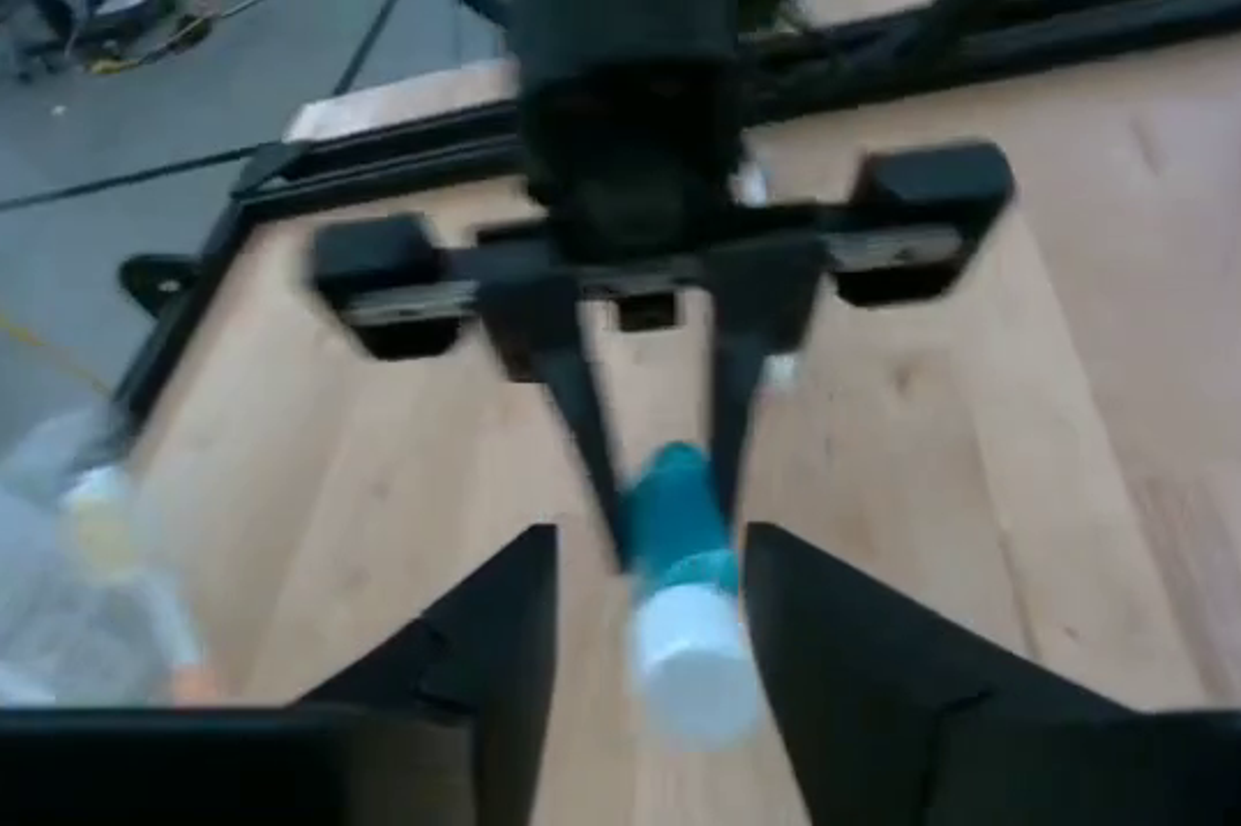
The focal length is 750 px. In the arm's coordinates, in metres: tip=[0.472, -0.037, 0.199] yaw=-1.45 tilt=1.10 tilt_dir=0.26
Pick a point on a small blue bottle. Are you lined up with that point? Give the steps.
Small blue bottle: at (697, 684)
Where the gripper would land if it went straight down: (681, 635)
Offset right in the picture ≈ 0.001 m
Offset up in the picture ≈ -0.007 m
Picture right, in the arm's axes = (cos(yaw), sin(yaw)) = (cos(-1.45), sin(-1.45)) = (0.121, -0.993)
Picture up, in the arm's axes = (-sin(yaw), cos(yaw)) = (0.993, 0.121)
Move = offset right × picture right + offset up × picture up = 0.001 × (0.121, -0.993) + (-0.007) × (0.993, 0.121) = (-0.007, -0.002) m
New position = tip + move = (0.472, -0.037) + (-0.007, -0.002) = (0.465, -0.039) m
Distance to move = √((-0.007)² + (-0.002)²) = 0.007 m
Lined up (within 0.02 m)? 0.007 < 0.02, so yes
